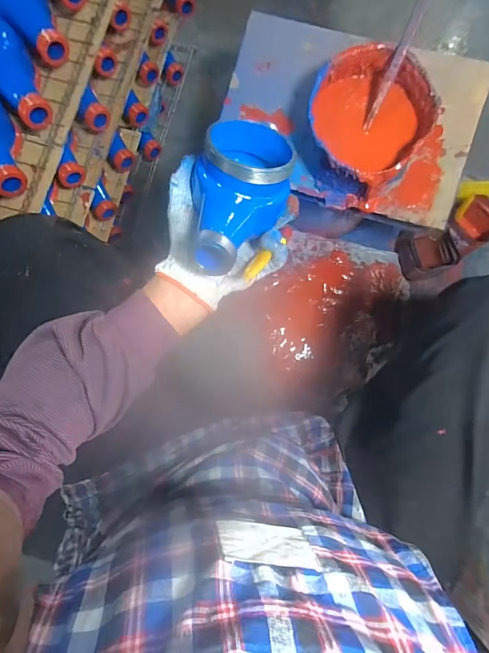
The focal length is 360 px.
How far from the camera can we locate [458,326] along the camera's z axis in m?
0.331

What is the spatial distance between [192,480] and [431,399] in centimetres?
23.8

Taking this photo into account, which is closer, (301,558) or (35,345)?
(301,558)

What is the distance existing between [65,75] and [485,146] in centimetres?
87.9

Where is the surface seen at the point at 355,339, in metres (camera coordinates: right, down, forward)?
(0.221, 0.025, 0.725)

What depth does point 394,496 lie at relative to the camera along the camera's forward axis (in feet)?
1.154

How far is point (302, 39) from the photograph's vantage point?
1.839ft

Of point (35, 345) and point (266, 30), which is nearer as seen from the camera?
point (35, 345)

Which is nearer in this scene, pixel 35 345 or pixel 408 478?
pixel 35 345

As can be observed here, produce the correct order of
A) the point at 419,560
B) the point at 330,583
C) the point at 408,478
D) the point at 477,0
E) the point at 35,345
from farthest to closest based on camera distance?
the point at 477,0 > the point at 408,478 > the point at 35,345 > the point at 419,560 > the point at 330,583

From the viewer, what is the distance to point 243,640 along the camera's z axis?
0.152m

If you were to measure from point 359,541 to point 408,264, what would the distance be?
1.993 feet

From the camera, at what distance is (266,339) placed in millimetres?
738

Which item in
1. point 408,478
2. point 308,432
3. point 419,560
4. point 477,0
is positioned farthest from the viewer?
point 477,0

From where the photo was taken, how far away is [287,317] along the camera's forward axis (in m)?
0.750

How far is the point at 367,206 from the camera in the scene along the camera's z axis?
550 mm

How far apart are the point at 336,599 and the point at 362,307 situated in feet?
1.998

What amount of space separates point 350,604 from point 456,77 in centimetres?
67.1

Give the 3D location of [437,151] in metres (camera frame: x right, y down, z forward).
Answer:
(0.288, -0.261, 0.539)

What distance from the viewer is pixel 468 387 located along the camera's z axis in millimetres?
318

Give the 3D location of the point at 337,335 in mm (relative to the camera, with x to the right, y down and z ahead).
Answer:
(189, 18, 736)

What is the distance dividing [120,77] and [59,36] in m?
0.177

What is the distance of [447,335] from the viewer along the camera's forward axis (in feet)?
1.111
